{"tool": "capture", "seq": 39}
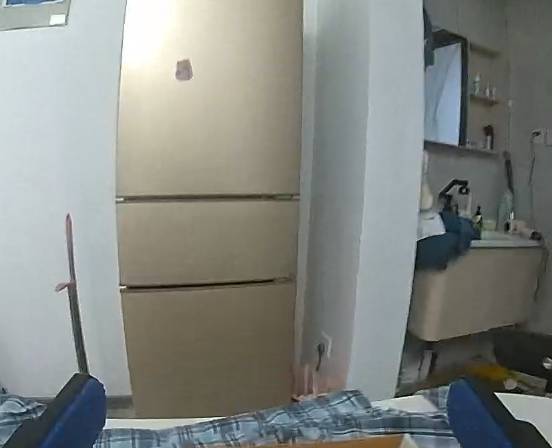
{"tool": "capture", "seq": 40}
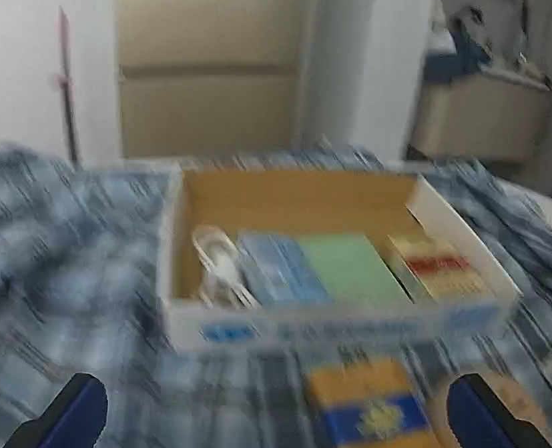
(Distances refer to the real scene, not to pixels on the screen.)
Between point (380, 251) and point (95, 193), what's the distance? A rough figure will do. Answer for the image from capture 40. 1 foot
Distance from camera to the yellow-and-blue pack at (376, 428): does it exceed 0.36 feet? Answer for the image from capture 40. yes
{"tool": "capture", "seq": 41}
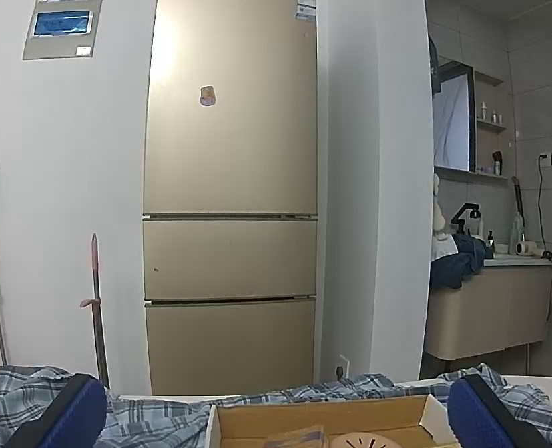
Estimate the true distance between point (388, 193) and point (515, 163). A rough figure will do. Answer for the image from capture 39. That's roughly 4 feet.
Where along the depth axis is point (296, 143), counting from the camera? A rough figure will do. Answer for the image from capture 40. I'd say 6 feet.
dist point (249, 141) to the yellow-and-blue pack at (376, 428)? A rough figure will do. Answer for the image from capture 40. Approximately 4 feet.
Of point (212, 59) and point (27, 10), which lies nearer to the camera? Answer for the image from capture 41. Point (212, 59).
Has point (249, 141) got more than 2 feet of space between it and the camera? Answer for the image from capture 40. yes
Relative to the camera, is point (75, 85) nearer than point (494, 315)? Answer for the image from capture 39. yes
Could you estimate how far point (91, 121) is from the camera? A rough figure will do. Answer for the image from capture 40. Depth: 5 feet.
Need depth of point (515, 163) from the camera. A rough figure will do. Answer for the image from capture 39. It's roughly 7 feet from the lens.
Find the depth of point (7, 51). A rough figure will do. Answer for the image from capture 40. 4 feet, roughly.
